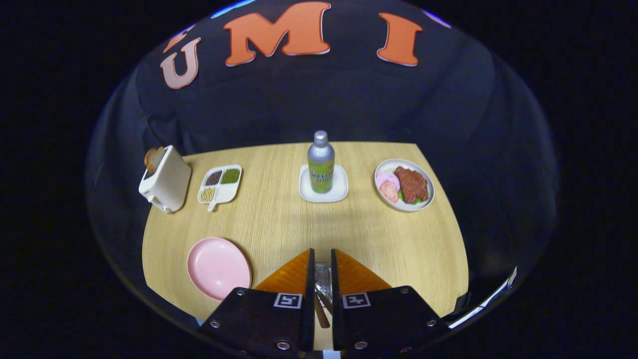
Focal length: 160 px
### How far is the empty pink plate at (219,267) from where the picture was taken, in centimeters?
30.2 centimeters

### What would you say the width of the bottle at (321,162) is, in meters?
0.058 meters

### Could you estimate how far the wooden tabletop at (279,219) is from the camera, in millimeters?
400 millimeters

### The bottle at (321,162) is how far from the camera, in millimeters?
335 millimeters

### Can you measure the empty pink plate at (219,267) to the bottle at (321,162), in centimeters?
39.4 centimeters

